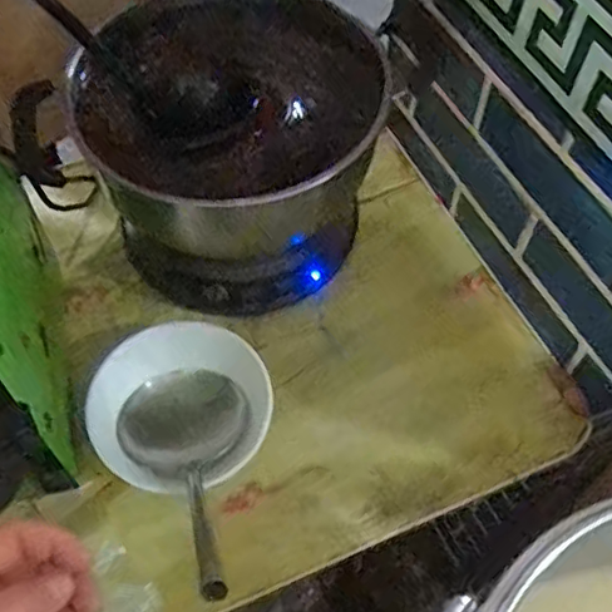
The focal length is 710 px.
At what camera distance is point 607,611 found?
23.85 inches

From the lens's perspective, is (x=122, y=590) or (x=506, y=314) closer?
(x=122, y=590)

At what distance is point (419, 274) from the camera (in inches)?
30.66

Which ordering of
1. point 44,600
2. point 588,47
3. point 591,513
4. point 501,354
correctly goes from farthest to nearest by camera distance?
point 501,354
point 588,47
point 591,513
point 44,600

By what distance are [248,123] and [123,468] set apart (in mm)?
312

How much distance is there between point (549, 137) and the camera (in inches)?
24.46

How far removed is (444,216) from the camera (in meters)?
0.827

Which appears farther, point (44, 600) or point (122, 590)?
point (122, 590)

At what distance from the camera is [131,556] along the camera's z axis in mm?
602

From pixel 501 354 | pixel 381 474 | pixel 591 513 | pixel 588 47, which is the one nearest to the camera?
pixel 591 513

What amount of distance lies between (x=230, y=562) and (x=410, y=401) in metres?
0.230

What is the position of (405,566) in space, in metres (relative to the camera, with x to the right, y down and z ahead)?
(0.174, 0.455, 1.238)

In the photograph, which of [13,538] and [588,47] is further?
[588,47]

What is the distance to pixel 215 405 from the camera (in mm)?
624

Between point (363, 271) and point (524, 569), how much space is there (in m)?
0.395

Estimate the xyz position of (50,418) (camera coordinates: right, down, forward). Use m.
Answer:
(-0.205, 0.090, 0.561)

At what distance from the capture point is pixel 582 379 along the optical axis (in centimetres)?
68.9

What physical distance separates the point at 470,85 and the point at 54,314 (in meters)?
0.455

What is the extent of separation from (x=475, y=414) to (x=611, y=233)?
0.207 meters

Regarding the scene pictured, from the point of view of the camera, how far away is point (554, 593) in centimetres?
61.0

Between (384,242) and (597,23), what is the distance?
12.85 inches

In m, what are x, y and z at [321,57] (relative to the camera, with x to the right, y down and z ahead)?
(0.015, -0.238, 0.690)

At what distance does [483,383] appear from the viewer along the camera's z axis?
2.308 feet
